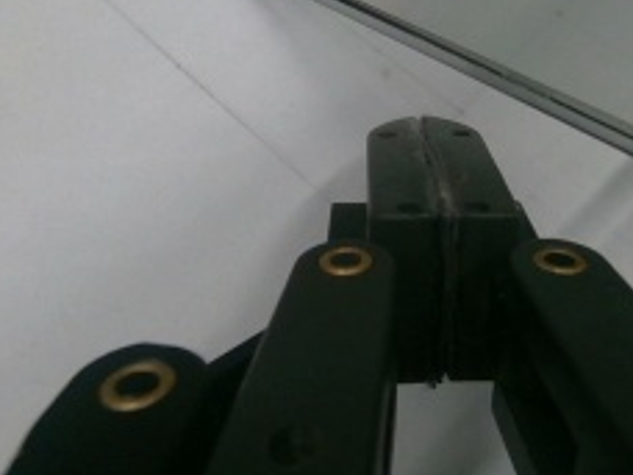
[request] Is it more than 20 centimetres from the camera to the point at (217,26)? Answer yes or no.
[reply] No
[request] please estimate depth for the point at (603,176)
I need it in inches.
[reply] 4.1 inches
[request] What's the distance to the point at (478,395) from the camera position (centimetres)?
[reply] 8.8 centimetres
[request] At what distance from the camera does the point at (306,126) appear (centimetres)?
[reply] 11.9 centimetres
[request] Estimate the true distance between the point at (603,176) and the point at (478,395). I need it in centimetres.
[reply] 4.7 centimetres
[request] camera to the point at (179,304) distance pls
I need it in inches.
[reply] 4.4 inches
